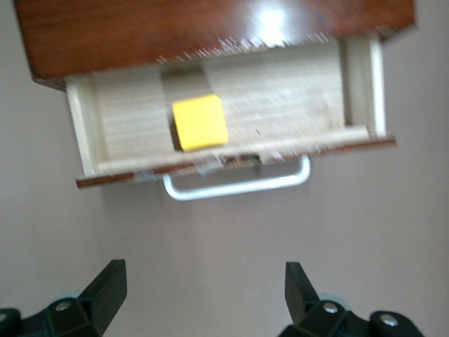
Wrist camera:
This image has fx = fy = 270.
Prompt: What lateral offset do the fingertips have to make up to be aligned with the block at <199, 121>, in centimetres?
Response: left by 1.6 cm

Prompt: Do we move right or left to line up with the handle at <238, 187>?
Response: right

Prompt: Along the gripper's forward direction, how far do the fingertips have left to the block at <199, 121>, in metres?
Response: about 0.134 m

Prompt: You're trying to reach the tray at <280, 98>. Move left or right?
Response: right

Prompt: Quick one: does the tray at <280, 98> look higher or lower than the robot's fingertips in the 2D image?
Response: higher

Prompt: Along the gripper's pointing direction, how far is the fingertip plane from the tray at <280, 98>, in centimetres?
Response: about 18.7 cm

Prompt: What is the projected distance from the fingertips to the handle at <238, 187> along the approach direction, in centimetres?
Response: about 18.8 cm

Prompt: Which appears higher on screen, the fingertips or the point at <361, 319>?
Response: the fingertips

